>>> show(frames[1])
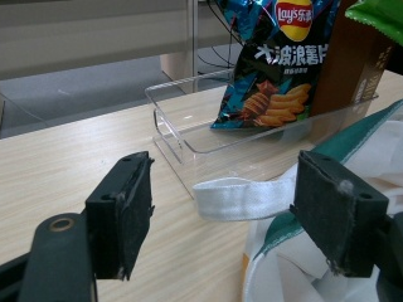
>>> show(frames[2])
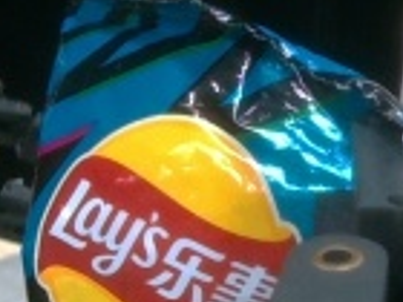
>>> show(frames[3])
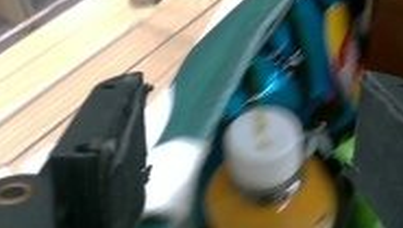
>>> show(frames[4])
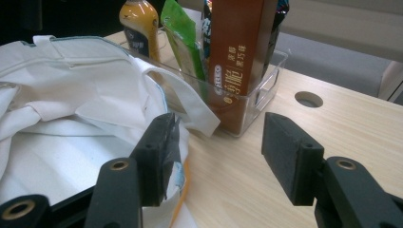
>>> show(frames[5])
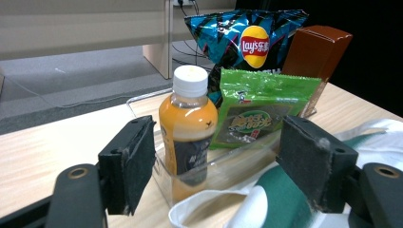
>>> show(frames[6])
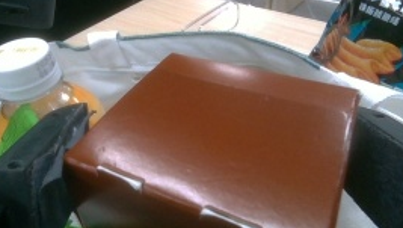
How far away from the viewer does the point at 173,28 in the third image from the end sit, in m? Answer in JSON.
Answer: {"value_m": 0.272}
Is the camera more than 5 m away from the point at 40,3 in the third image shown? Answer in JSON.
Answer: {"value": false}
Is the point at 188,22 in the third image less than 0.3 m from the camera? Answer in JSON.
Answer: {"value": false}
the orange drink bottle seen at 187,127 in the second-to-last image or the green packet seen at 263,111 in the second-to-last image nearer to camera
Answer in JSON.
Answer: {"value": "orange drink bottle"}
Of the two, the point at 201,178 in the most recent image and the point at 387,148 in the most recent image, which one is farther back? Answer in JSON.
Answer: {"value": "point at 387,148 in the most recent image"}
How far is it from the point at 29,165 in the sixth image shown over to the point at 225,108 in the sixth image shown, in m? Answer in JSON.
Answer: {"value_m": 0.039}
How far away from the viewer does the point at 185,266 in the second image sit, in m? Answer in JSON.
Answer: {"value_m": 0.112}
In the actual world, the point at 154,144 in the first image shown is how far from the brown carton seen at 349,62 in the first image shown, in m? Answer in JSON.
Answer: {"value_m": 0.262}
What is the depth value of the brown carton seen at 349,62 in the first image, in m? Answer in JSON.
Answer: {"value_m": 0.300}
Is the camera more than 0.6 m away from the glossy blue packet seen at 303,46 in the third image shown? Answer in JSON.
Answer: {"value": false}
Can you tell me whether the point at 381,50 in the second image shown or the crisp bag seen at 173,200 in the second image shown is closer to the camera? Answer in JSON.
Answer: {"value": "crisp bag seen at 173,200 in the second image shown"}
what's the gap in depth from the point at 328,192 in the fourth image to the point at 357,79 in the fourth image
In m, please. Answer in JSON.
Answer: {"value_m": 1.605}
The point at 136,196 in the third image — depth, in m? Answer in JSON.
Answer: {"value_m": 0.090}
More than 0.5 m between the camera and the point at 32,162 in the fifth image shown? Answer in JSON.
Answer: {"value": false}
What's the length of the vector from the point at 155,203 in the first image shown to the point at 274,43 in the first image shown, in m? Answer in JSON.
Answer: {"value_m": 0.224}
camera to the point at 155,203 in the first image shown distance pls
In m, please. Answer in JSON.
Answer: {"value_m": 0.302}
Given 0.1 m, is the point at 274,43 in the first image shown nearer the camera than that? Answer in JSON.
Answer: {"value": false}
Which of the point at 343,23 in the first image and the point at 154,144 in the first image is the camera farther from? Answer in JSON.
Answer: {"value": "point at 154,144 in the first image"}
